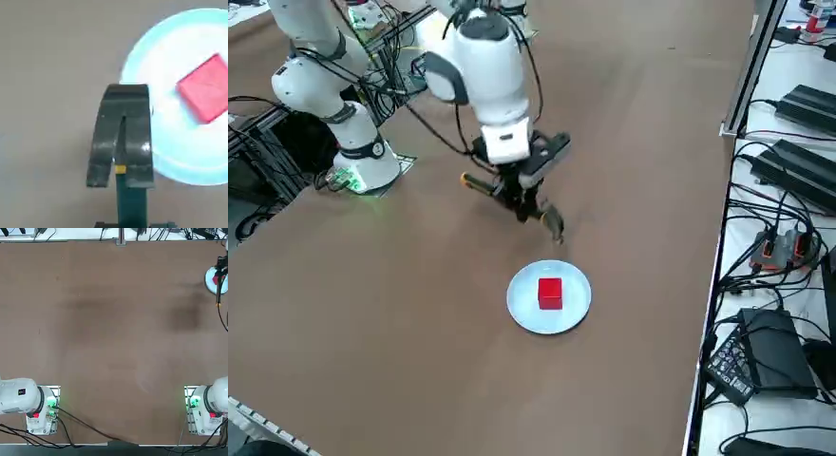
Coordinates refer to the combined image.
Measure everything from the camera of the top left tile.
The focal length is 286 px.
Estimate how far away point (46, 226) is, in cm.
33.1
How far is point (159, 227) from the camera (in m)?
0.133
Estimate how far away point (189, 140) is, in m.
0.316
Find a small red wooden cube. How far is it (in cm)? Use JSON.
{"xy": [212, 89], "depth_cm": 26.8}
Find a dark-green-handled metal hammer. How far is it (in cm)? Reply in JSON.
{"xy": [133, 214], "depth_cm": 12.0}
